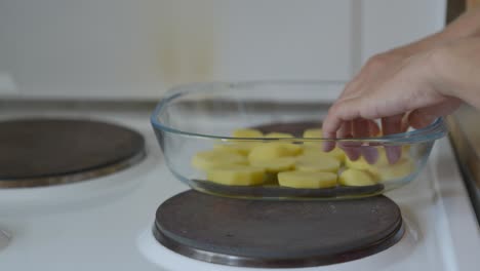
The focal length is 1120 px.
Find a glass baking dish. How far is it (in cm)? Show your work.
Location: (278, 143)
Opposite edges: (153, 126), (424, 163)
Apparent span = sqrt((424 - 153)^2 + (163 - 126)^2) = 274 px
Actual span: about 22.2 cm
Distance = focal length * actual span / apparent span = 1120 * 22.2 / 274 = 90.7 cm
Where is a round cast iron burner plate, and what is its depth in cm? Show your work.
Location: (276, 229)
Opposite edges: (153, 229), (403, 231)
Apparent span = sqrt((403 - 153)^2 + (231 - 229)^2) = 250 px
Actual span: about 17.9 cm
Distance = focal length * actual span / apparent span = 1120 * 17.9 / 250 = 80.2 cm
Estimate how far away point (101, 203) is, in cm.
91.4
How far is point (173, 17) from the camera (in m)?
1.145
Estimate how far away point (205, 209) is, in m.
0.842
